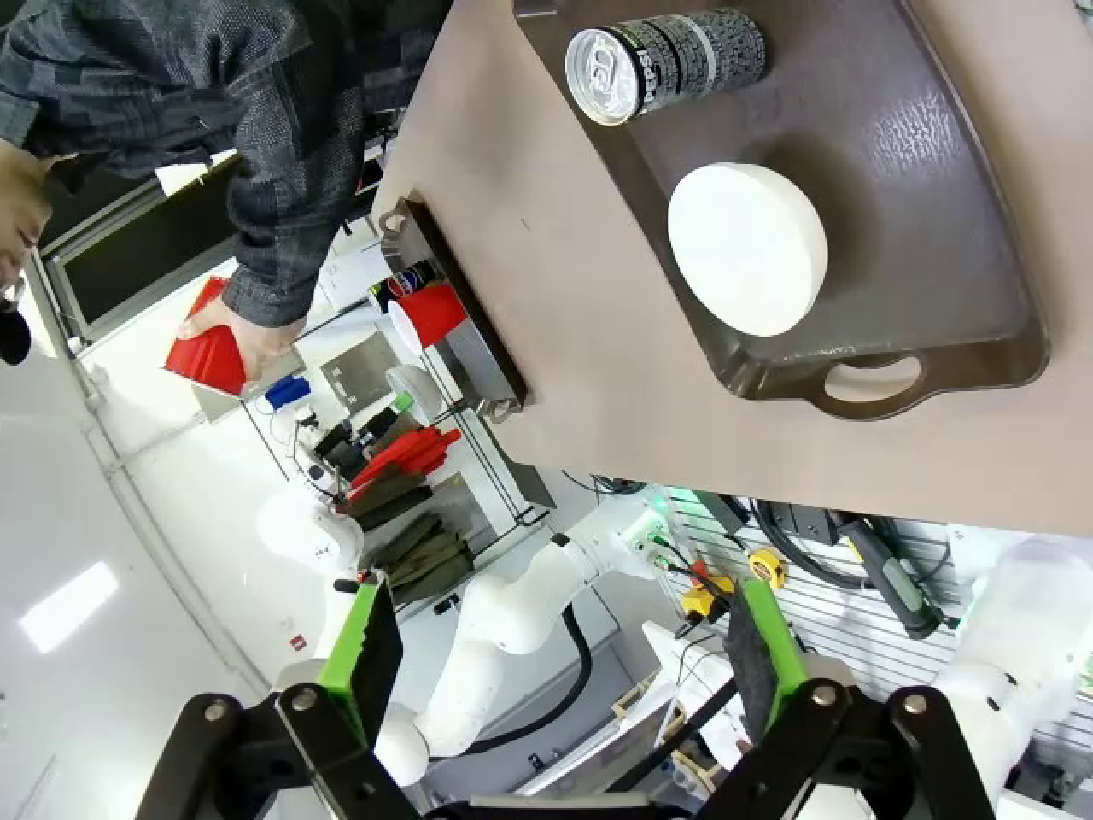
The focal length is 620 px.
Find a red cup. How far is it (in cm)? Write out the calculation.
Location: (427, 315)
Endpoints: (415, 292), (440, 339)
Size in pixels = sqrt((440 - 415)**2 + (339 - 292)**2) = 53 px
Actual size ~ 8.5 cm
Distance = focal length * actual size / size in pixels = 620 * 8.5 / 53 = 99.4 cm
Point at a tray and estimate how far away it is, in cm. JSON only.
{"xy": [856, 111], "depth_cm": 28.3}
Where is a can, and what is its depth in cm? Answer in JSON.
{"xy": [632, 69], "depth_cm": 25.7}
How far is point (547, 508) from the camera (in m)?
4.267
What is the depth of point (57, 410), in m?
2.861
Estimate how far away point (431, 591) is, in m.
3.890
